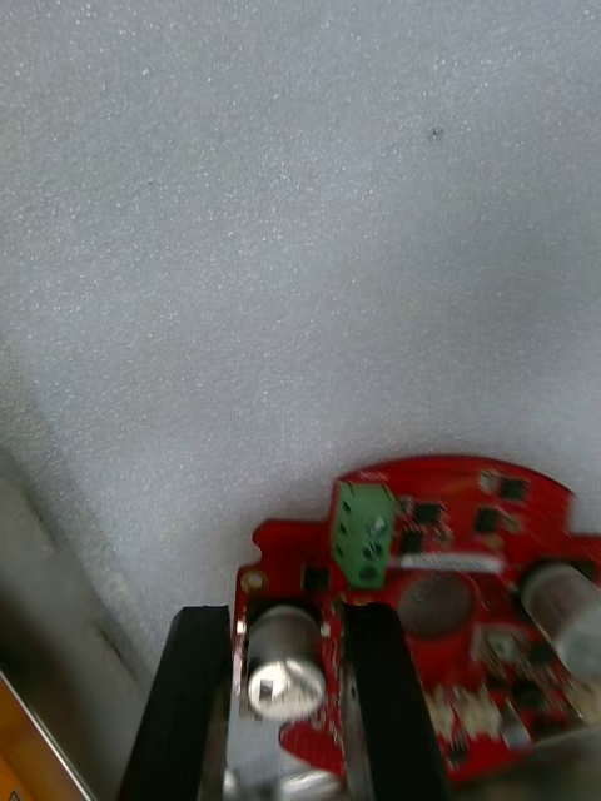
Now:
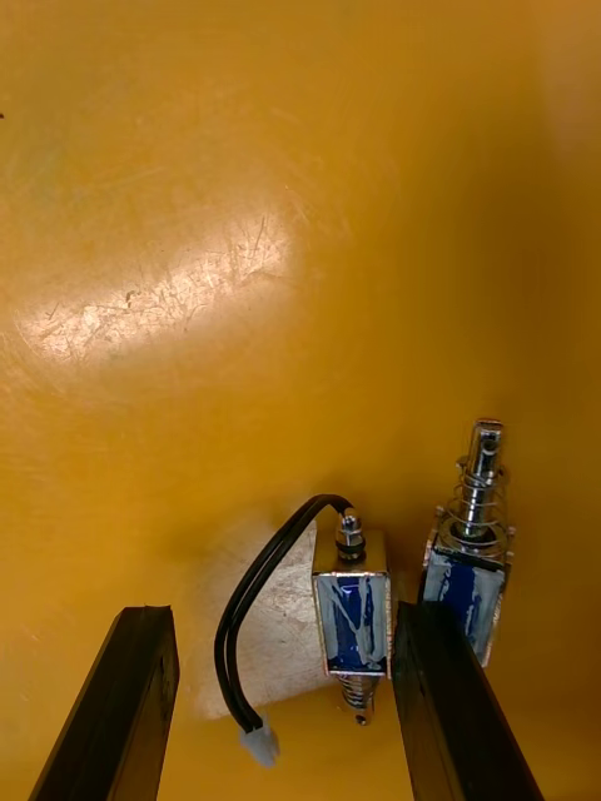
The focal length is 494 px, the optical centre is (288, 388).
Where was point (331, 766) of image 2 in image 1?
out of view
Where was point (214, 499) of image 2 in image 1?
out of view
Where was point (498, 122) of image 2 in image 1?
out of view
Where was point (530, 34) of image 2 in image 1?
out of view
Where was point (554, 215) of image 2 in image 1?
out of view
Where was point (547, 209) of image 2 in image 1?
out of view
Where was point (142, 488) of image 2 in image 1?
out of view
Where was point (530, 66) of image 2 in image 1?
out of view
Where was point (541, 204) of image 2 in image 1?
out of view
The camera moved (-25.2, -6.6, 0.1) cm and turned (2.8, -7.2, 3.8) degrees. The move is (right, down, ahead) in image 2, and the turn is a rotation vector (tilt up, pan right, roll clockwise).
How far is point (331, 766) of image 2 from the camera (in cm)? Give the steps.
In image 1: out of view, so can't triangulate
Estimated depth ≈ 12.8 cm
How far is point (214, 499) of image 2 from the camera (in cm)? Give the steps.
In image 1: out of view, so can't triangulate
Estimated depth ≈ 11.0 cm
